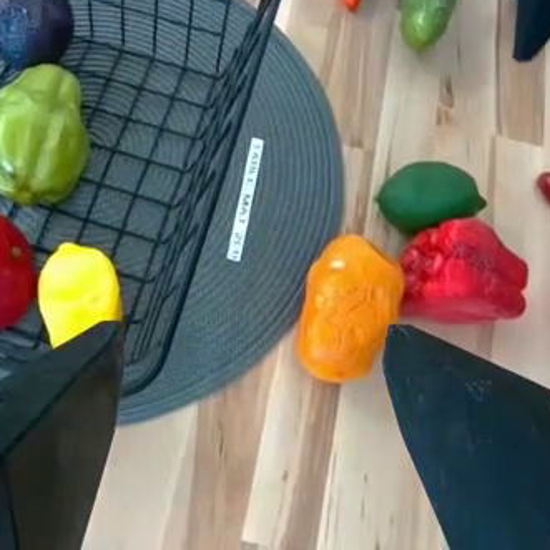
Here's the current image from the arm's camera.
If I widen the canvas only on the side where the purple onion lies relative to the gripper, do I extend the left or right edge?
left
Would you be wrong to say the yellow lemon is in neither the centre nor the right of the picture?
no
If the gripper swept sideways toward the yellow lemon, which of its sides, right or left, would the gripper reach first, as seen from the camera?
right
